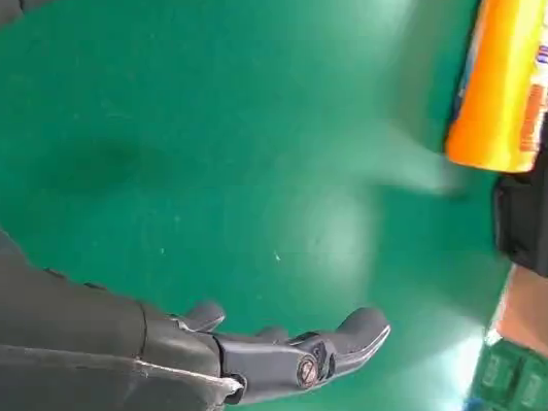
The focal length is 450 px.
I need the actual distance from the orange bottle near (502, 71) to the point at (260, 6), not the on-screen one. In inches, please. 10 in
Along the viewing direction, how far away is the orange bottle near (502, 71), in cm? 39 cm
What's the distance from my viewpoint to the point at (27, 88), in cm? 18 cm
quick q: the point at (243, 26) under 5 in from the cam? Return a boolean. false
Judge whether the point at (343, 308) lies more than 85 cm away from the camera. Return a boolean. false
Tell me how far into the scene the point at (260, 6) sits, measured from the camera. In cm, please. 25 cm
